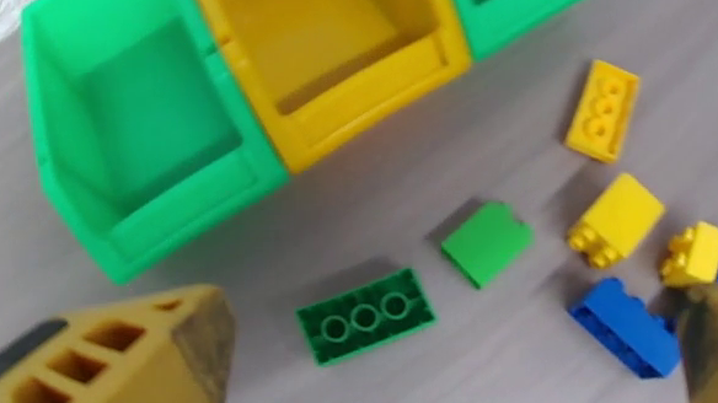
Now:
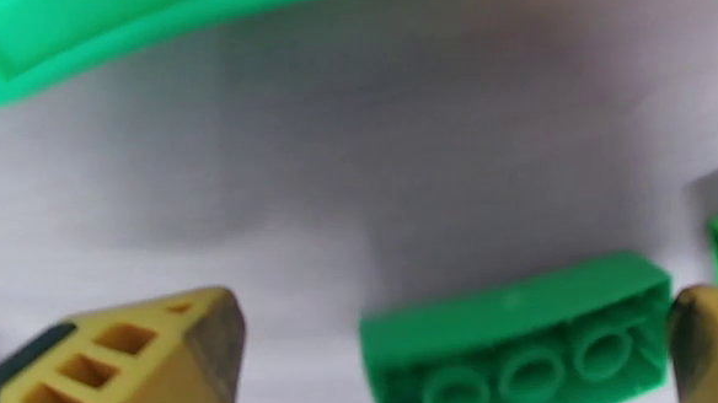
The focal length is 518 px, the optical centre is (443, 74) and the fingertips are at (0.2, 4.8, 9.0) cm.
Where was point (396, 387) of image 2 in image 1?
[310, 321]
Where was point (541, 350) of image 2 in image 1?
[365, 304]
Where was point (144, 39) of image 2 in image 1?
[187, 235]
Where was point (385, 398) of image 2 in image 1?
[306, 327]
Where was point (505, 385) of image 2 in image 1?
[354, 320]
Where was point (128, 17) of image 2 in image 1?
[178, 228]
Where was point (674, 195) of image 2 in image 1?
[419, 243]
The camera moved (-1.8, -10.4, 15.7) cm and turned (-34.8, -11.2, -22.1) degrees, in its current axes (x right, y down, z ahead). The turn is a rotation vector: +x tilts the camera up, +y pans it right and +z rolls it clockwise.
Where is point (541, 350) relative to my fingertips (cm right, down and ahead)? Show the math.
Match in image 1: (365, 304)
Lens distortion: small
With the camera's turn undone = (365, 304) rotated by (34.8, 11.2, 22.1) degrees = (454, -43)
Disparity in y = -43 - 350 = -393 px
Pixels from centre = -43 - 74 = -117 px
Depth = (focal length * move down - pixels from centre * move ahead) / disparity = (518 * (-10.4) - (-117) * 15.7) / (-393) = (-5387.2 - (-1836.9)) / (-393) = -3550.3 / (-393) = 9.0 cm
Right of the camera ~ 1.9 cm
Down from the camera ~ 5.5 cm
Offset = (right, down, depth) - fingertips = (1.9, 5.5, 9.0) - (0.2, 4.8, 9.0) = (1.7, 0.7, 0.0) cm
Between the fingers? yes
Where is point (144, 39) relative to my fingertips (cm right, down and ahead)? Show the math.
Match in image 1: (187, 235)
Lens distortion: too large to triangulate
Estimated depth ~ 8.3 cm
Right of the camera ~ -5.6 cm
Down from the camera ~ -0.6 cm
Offset = (right, down, depth) - fingertips = (-5.6, -0.6, 8.3) - (0.2, 4.8, 9.0) = (-5.8, -5.4, -0.7) cm
Between the fingers? no
